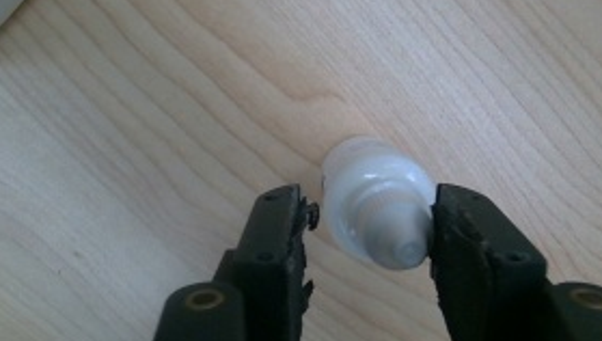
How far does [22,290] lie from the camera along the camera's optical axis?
0.181m

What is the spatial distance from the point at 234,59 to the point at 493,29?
9.0 cm

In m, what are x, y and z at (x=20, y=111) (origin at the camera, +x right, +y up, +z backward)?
(-0.096, 0.020, -0.169)

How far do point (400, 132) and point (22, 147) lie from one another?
13.4 cm

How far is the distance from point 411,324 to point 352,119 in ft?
0.277

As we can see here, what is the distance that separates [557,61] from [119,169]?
16.1cm

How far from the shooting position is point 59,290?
181mm

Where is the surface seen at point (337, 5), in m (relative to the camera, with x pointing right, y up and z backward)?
(0.013, 0.056, -0.161)

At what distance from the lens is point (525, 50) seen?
0.163 m

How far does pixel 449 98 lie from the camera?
166 mm

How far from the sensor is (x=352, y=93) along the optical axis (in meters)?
0.166

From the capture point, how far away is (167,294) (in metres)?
0.181

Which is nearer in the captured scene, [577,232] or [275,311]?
[275,311]

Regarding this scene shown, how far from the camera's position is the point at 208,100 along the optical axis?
16.8 centimetres

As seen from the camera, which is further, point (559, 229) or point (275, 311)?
point (559, 229)

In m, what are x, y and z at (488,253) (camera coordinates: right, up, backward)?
(0.031, -0.014, -0.074)

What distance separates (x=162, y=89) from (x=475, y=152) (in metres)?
0.114

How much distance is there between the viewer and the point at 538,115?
0.547 ft

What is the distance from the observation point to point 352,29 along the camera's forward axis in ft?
0.534

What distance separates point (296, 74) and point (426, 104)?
0.155ft
